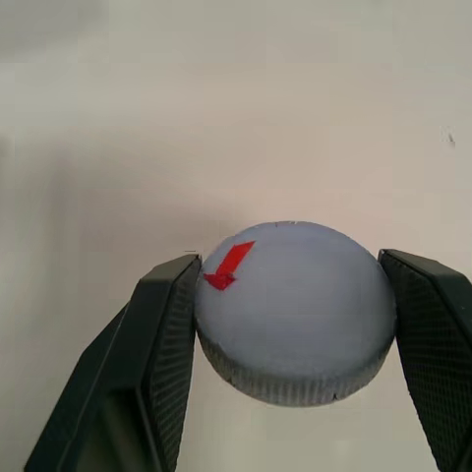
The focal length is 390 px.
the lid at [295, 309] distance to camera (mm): 81
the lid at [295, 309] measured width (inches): 1.8
